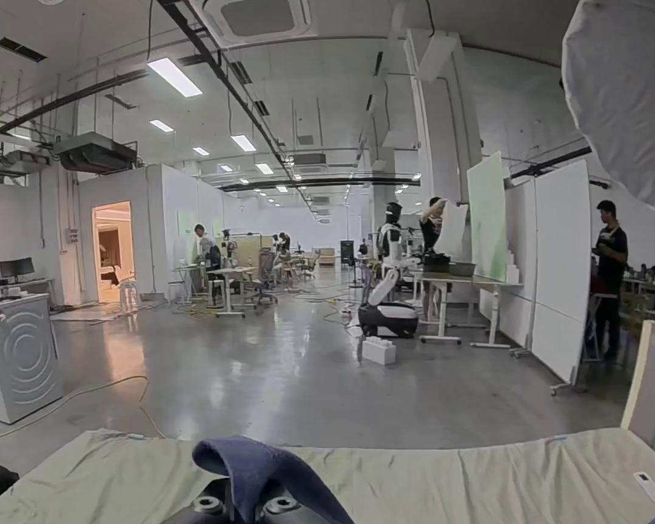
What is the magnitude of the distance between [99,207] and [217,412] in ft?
20.432

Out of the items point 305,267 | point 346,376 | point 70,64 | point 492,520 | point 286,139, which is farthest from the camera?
point 286,139

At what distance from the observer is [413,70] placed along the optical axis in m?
5.007

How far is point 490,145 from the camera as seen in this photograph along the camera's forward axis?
6.012 meters

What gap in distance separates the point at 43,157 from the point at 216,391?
6540 mm

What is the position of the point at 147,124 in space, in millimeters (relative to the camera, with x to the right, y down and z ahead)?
(-3581, -3112, 6365)

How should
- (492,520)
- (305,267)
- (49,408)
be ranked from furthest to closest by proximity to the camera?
(305,267)
(49,408)
(492,520)

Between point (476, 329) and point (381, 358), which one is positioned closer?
point (381, 358)

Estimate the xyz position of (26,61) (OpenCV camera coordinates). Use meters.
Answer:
(-4.396, -3.642, 3.566)

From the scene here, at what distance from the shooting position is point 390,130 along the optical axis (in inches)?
278.25

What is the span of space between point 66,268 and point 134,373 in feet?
15.687

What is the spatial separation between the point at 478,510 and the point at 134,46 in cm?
567.7

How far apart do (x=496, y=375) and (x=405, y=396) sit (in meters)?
1.048

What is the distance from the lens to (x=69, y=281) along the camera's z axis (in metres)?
5.736

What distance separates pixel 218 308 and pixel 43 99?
506.2 centimetres

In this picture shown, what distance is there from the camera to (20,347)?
5.212ft

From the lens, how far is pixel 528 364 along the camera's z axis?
9.940 ft

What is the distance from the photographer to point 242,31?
2942 millimetres

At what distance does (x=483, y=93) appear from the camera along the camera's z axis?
6016 millimetres

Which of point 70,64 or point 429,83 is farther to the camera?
point 429,83

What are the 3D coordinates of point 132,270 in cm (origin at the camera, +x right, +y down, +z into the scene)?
(-403.9, 6.5, 646.0)

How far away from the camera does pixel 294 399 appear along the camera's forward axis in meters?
2.306

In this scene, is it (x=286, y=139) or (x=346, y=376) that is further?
(x=286, y=139)
